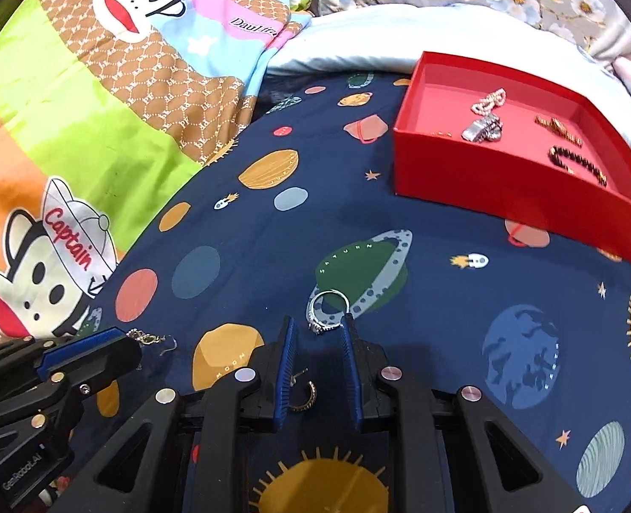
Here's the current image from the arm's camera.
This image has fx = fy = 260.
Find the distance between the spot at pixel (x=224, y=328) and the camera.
138 millimeters.
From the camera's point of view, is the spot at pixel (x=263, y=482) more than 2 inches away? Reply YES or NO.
YES.
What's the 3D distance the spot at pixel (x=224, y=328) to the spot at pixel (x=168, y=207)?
151 millimeters.
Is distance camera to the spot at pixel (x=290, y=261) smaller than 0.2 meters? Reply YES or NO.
YES.
